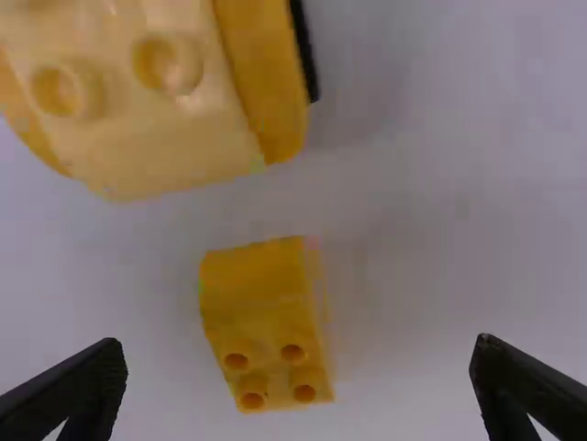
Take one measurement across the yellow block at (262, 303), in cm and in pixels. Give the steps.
Real span ≈ 5.2 cm
Opposite edges: (252, 244), (281, 408)
Span in the image = √((281 - 252)² + (408 - 244)²) = 167 px
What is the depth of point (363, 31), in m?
0.087
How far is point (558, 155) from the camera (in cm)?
10.0
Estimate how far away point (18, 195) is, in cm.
10.7
